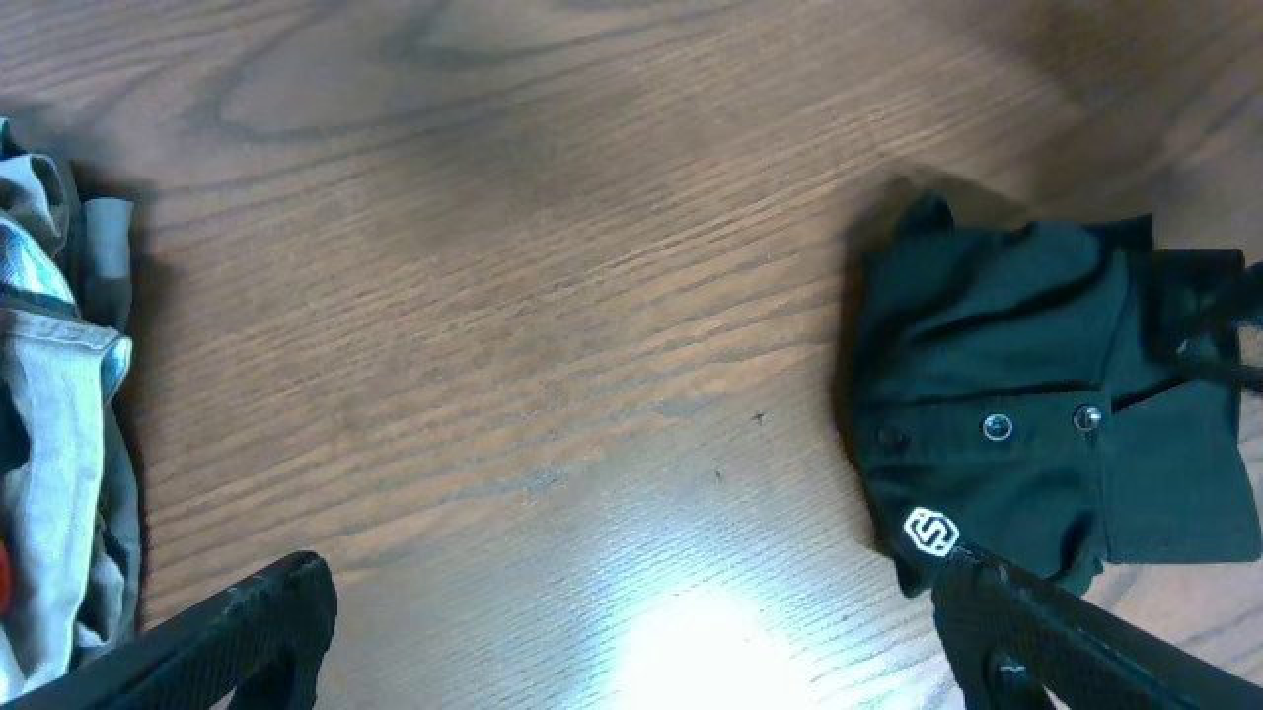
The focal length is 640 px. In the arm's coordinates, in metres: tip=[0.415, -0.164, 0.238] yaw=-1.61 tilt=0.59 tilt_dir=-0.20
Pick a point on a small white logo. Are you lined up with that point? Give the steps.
Small white logo: at (932, 531)
Spot straight below the gripper: (583, 477)
Gap right in the image: about 0.170 m
Gap up in the image: about -0.023 m
Image right, in the arm's axes = (cos(yaw), sin(yaw)) = (cos(-1.61), sin(-1.61)) = (-0.039, -0.999)
Image up, in the arm's axes = (-sin(yaw), cos(yaw)) = (0.999, -0.039)
Move = gap right * image right + gap up * image up = 0.170 * (-0.039, -0.999) + (-0.023) * (0.999, -0.039) = (-0.030, -0.169) m
Goal = tip + move = (0.415, -0.164) + (-0.030, -0.169) = (0.385, -0.333) m
Distance to move = sqrt((-0.030)^2 + (-0.169)^2) = 0.172 m
Lined up (within 0.02 m)? 0.172 >= 0.02, so no
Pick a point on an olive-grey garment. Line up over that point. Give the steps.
Olive-grey garment: at (1046, 442)
Spot straight below the gripper: (583, 477)
Gap right in the image: about 0.220 m
Gap up in the image: about 0.020 m
Image right, in the arm's axes = (cos(yaw), sin(yaw)) = (cos(-1.61), sin(-1.61)) = (-0.039, -0.999)
Image up, in the arm's axes = (-sin(yaw), cos(yaw)) = (0.999, -0.039)
Move = gap right * image right + gap up * image up = 0.220 * (-0.039, -0.999) + 0.020 * (0.999, -0.039) = (0.011, -0.221) m
Goal = tip + move = (0.415, -0.164) + (0.011, -0.221) = (0.426, -0.385) m
Distance to move = sqrt(0.011^2 + (-0.221)^2) = 0.221 m
Lined up already (within 0.02 m)? 0.221 >= 0.02, so no
